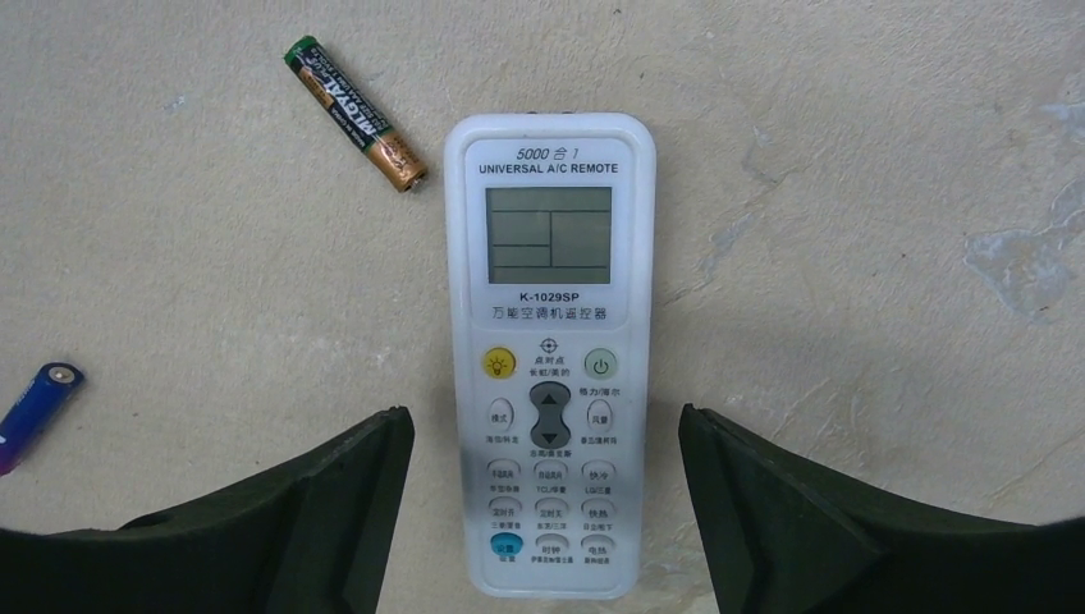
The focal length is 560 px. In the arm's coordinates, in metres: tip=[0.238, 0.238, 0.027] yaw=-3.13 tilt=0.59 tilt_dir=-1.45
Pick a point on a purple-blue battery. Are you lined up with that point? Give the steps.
Purple-blue battery: at (58, 380)
Going straight down, the gripper lands at: (545, 412)
Gap right in the image ≈ -0.145 m
Gap up in the image ≈ 0.003 m
Image right, in the arm's axes = (cos(yaw), sin(yaw)) = (cos(-3.13), sin(-3.13)) = (-1.000, -0.012)
Image up, in the arm's axes = (-sin(yaw), cos(yaw)) = (0.012, -1.000)
Move = gap right · image right + gap up · image up = -0.145 · (-1.000, -0.012) + 0.003 · (0.012, -1.000) = (0.145, -0.001) m
Goal = tip + move = (0.238, 0.238) + (0.145, -0.001) = (0.383, 0.237) m
Distance to move = √(0.145² + (-0.001)²) = 0.145 m
Lined up (within 0.02 m)? 0.145 ≥ 0.02, so no
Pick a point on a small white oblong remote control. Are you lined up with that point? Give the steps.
Small white oblong remote control: at (548, 173)
Going straight down, the gripper lands at: (545, 412)
Gap right in the image ≈ 0.001 m
Gap up in the image ≈ 0.061 m
Image right, in the arm's axes = (cos(yaw), sin(yaw)) = (cos(-3.13), sin(-3.13)) = (-1.000, -0.012)
Image up, in the arm's axes = (-sin(yaw), cos(yaw)) = (0.012, -1.000)
Move = gap right · image right + gap up · image up = 0.001 · (-1.000, -0.012) + 0.061 · (0.012, -1.000) = (0.000, -0.061) m
Goal = tip + move = (0.238, 0.238) + (0.000, -0.061) = (0.238, 0.177) m
Distance to move = √(0.000² + (-0.061)²) = 0.061 m
Lined up (within 0.02 m)? 0.061 ≥ 0.02, so no
